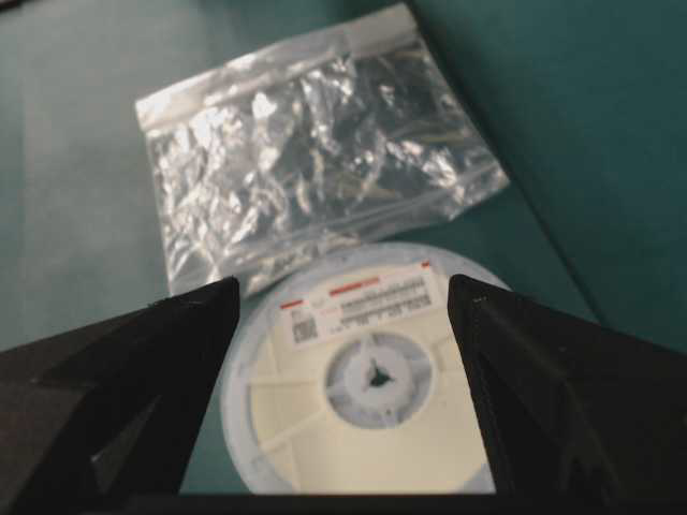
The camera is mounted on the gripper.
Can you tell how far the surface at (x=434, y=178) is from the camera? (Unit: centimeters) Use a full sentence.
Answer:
From the viewpoint of this photo, the surface at (x=434, y=178) is 46.0 centimeters away.
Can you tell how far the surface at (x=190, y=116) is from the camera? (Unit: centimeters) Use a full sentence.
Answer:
From the viewpoint of this photo, the surface at (x=190, y=116) is 53.8 centimeters away.
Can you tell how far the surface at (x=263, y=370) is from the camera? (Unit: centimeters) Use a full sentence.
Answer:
From the viewpoint of this photo, the surface at (x=263, y=370) is 40.5 centimeters away.
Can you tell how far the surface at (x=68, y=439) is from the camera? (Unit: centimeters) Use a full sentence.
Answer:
From the viewpoint of this photo, the surface at (x=68, y=439) is 8.4 centimeters away.
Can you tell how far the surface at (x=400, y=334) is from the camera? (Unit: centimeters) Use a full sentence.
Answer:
From the viewpoint of this photo, the surface at (x=400, y=334) is 40.2 centimeters away.
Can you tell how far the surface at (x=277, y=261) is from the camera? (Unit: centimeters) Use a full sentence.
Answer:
From the viewpoint of this photo, the surface at (x=277, y=261) is 44.8 centimeters away.
